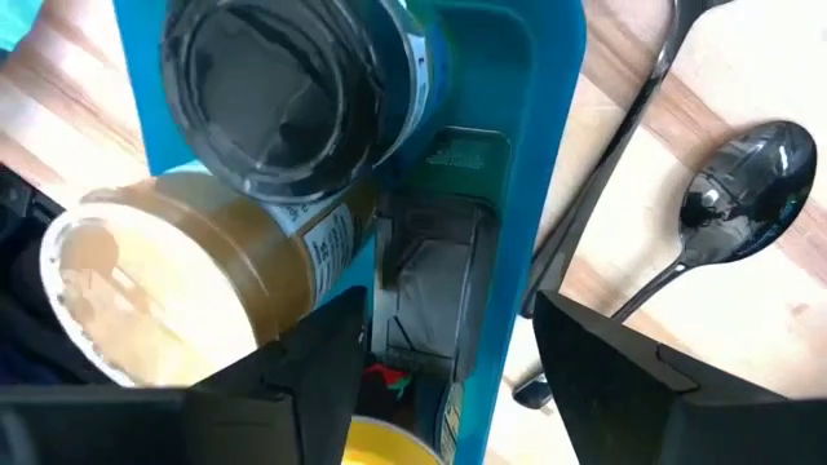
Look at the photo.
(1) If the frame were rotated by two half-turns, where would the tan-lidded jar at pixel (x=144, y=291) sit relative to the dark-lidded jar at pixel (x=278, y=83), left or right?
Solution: left
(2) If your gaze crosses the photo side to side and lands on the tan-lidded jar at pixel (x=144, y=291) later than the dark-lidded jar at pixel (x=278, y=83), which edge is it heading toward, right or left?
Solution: left
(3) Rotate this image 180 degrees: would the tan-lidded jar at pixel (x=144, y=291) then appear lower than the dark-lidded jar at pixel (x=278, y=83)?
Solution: no
